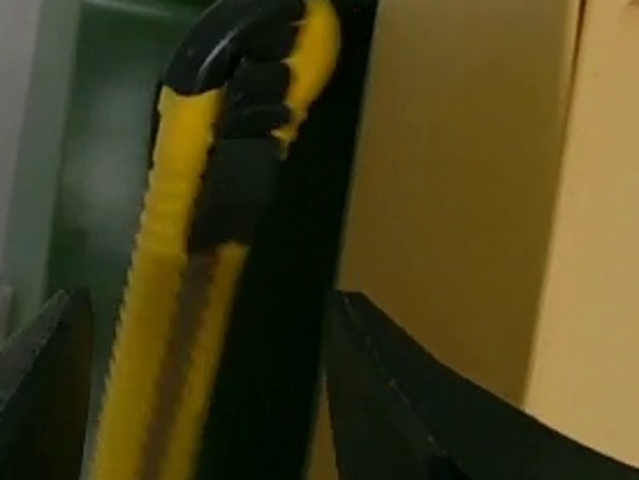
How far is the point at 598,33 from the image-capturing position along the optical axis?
15.3 centimetres

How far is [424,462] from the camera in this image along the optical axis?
83mm

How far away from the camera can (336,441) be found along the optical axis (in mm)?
137

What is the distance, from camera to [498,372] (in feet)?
0.530

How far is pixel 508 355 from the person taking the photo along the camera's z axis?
6.32 inches

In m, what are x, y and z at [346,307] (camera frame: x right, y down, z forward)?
(0.004, 0.010, 0.136)

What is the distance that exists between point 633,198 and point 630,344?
25 mm

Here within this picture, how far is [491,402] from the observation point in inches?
3.92

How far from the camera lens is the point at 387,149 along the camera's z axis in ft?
0.647

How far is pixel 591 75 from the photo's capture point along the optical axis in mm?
154

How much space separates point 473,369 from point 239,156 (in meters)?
0.061

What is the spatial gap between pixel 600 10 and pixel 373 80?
63 mm

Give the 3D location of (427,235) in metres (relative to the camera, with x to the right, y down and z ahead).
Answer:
(0.021, -0.001, 0.182)

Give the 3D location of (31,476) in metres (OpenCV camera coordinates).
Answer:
(-0.032, 0.026, 0.101)

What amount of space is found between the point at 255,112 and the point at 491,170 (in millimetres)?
48

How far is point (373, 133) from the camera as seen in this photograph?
202 mm

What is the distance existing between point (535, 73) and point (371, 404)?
75mm

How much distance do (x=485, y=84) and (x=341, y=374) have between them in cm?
6.6
